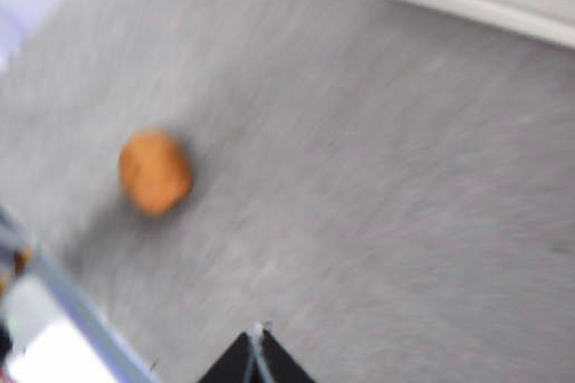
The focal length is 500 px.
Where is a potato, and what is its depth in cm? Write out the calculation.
Location: (155, 172)
Endpoints: (127, 141), (181, 200)
Size in the image = sqrt((181 - 127)^2 + (200 - 141)^2) = 80 px
True size ≈ 7.9 cm
Distance from the camera = focal length * true size / size in the image = 500 * 7.9 / 80 = 49.4 cm
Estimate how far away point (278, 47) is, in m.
0.517
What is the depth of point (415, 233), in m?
0.370
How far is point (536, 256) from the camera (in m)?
0.328
